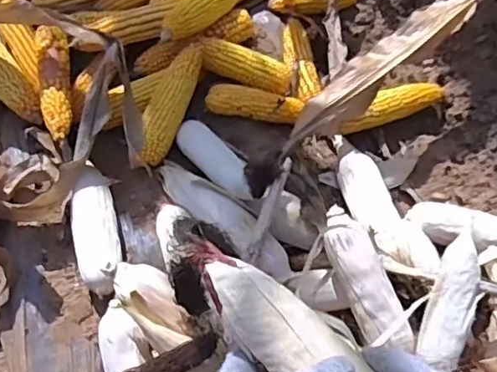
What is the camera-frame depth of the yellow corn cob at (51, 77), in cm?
83.2
